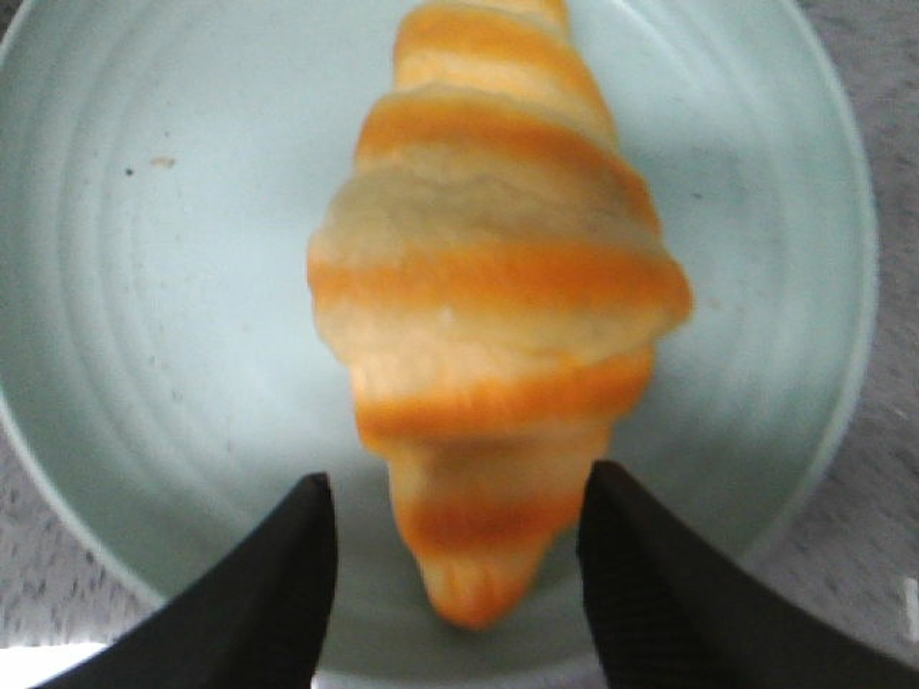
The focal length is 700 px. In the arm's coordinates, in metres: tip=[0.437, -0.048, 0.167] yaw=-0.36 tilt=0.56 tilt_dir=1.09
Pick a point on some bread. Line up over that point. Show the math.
Bread: pixel (494, 302)
Where the gripper would land: (462, 514)
Error right in the picture ≈ 0.006 m
Error up in the picture ≈ 0.038 m
Picture right, in the arm's axes = (cos(yaw), sin(yaw)) = (cos(-0.36), sin(-0.36)) = (0.936, -0.352)
Picture up, in the arm's axes = (-sin(yaw), cos(yaw)) = (0.352, 0.936)
Move = error right × picture right + error up × picture up = 0.006 × (0.936, -0.352) + 0.038 × (0.352, 0.936) = (0.019, 0.033) m
New position = tip + move = (0.437, -0.048) + (0.019, 0.033) = (0.456, -0.015) m
Length of the move = √(0.019² + 0.033²) = 0.038 m
Lined up to begin with (within 0.02 m)? 0.038 ≥ 0.02, so no
